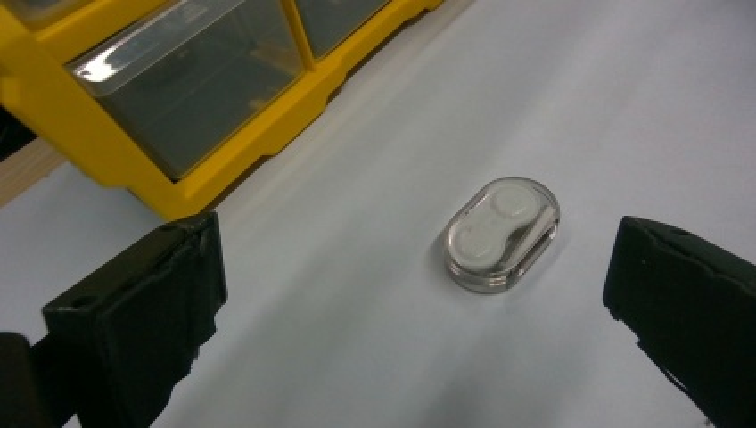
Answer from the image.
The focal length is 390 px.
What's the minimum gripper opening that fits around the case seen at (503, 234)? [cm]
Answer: Roughly 4.1 cm
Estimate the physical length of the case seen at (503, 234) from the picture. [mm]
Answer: Roughly 65 mm
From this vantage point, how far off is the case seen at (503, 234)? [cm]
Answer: Roughly 18.3 cm
